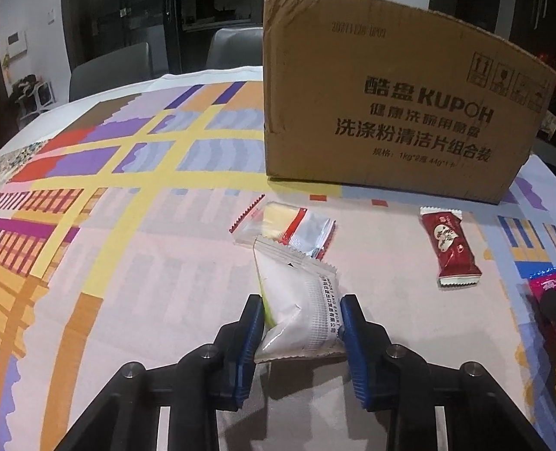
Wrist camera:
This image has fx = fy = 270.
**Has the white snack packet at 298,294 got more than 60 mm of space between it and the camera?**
Yes

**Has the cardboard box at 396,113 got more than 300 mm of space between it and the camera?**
No

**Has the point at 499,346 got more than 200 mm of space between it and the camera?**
No

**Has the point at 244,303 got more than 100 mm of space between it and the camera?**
Yes

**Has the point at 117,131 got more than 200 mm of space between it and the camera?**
Yes

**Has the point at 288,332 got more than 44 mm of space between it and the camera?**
Yes

